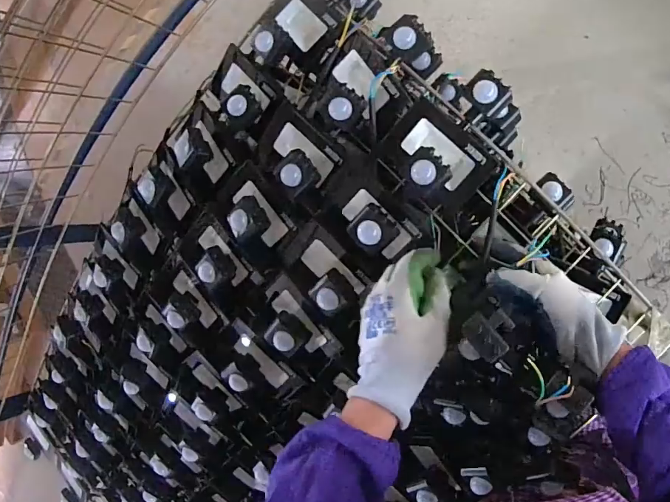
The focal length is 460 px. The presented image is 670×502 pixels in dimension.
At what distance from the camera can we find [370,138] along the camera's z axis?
1.597 ft

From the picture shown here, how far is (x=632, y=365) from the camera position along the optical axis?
322mm

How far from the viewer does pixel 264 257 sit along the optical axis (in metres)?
0.539

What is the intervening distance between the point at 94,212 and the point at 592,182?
194.0 cm

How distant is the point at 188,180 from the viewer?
21.82 inches

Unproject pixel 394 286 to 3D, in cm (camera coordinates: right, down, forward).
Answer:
(5.0, 3.0, 38.3)

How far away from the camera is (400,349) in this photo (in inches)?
13.93

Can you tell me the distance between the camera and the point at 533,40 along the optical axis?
1.092 metres

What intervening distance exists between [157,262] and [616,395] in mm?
569

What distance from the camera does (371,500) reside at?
13.48 inches

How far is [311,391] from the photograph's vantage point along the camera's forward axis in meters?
0.522

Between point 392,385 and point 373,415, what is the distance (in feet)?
0.104

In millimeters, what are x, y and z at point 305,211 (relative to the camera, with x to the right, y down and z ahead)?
(-34, -43, 512)

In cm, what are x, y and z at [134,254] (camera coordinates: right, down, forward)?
(-28.0, 0.7, 58.7)

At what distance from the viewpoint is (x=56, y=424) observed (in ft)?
2.443
